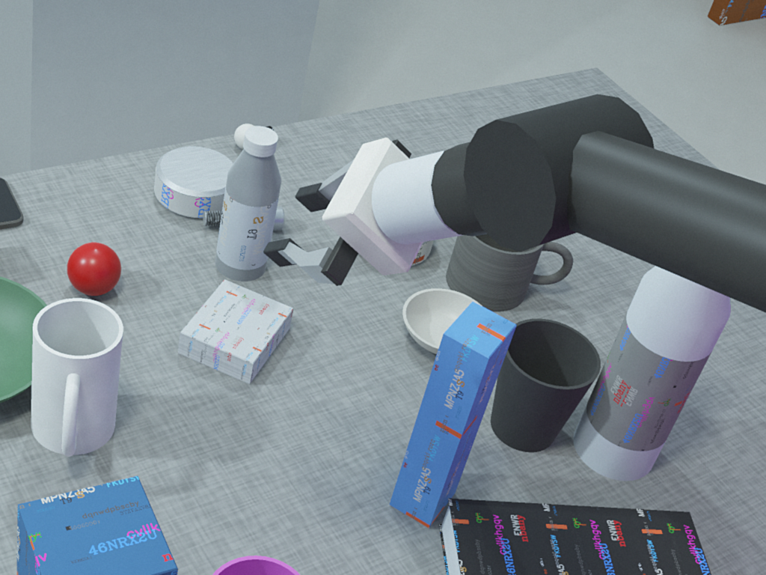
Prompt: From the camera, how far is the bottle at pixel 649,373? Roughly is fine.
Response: 101 cm.

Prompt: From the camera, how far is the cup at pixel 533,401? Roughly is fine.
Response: 104 cm.

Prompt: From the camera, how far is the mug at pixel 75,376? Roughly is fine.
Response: 92 cm.

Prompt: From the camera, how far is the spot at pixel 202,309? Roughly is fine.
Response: 111 cm.

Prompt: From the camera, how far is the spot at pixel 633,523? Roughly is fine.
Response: 100 cm.

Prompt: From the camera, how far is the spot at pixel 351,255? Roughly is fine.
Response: 73 cm.

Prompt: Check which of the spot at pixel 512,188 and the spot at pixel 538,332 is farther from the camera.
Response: The spot at pixel 538,332.

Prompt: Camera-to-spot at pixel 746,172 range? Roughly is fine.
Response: 321 cm.

